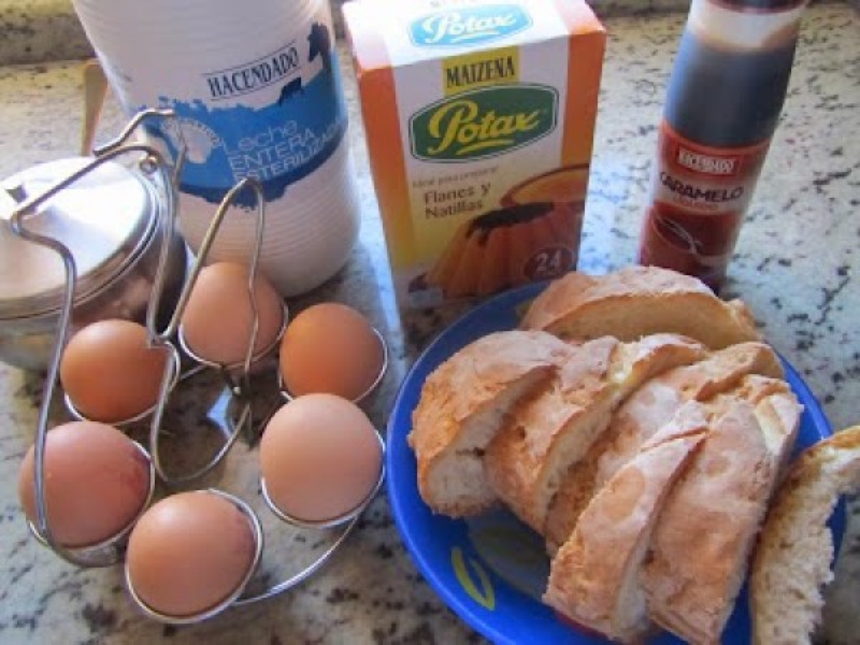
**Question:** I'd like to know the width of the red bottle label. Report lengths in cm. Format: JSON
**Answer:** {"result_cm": 5.7}

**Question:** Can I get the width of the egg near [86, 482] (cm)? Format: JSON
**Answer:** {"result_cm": 4.8}

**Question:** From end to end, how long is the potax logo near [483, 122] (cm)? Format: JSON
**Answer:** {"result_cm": 6.4}

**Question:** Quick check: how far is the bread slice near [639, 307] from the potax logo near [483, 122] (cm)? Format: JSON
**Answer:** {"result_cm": 10.3}

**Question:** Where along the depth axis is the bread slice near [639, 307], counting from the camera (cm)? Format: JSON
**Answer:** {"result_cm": 47.7}

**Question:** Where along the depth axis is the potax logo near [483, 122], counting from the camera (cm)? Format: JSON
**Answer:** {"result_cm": 48.8}

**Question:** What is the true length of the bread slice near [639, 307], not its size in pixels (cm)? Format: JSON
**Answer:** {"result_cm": 9.2}

